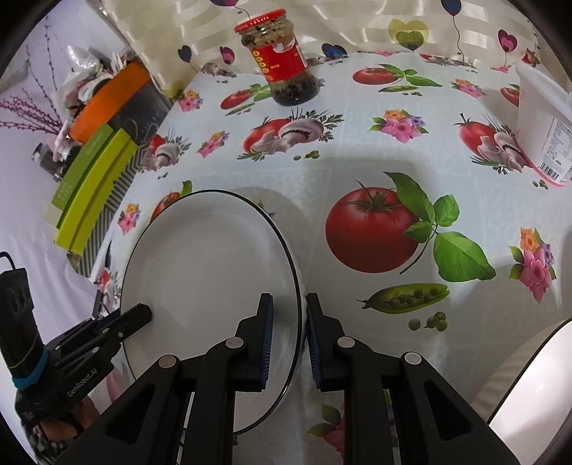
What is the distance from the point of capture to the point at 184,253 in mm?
173

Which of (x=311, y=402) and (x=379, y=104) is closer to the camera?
(x=311, y=402)

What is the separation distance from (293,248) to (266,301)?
0.061 m

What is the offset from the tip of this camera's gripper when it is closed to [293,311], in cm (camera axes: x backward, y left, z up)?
(0.7, -0.3, -0.2)

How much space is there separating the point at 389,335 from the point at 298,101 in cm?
27.9

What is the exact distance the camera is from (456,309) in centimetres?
10.1

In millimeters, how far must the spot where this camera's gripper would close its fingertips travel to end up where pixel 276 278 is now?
18

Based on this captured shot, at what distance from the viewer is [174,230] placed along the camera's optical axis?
0.580 ft

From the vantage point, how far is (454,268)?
11.2 centimetres

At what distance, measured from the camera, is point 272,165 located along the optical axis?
211 millimetres

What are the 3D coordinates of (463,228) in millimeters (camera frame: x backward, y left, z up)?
(-117, -126, 10)

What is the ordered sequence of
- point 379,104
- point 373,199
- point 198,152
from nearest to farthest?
point 373,199 < point 379,104 < point 198,152

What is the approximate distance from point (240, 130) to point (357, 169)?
0.598 feet

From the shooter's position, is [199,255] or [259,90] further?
[259,90]

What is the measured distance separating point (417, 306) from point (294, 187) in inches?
5.35

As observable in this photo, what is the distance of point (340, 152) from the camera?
0.186m

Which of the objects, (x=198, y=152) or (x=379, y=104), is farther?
(x=198, y=152)

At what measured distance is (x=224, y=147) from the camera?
26.5 cm

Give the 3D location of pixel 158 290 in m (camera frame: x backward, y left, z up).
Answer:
(-0.172, 0.115, -0.043)

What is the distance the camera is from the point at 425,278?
0.386 ft

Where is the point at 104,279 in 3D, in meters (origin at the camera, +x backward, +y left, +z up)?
(-0.270, 0.299, -0.059)

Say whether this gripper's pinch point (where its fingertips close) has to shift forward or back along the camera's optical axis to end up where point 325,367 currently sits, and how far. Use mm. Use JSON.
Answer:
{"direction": "back", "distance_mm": 61}

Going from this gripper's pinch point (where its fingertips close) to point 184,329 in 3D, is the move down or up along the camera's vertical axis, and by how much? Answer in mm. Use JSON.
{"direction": "down", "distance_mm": 32}

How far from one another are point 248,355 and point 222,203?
0.116 metres

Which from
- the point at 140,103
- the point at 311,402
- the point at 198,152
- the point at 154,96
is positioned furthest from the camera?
the point at 154,96

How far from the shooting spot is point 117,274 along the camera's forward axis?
25.7 centimetres

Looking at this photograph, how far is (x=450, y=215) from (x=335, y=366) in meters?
0.132
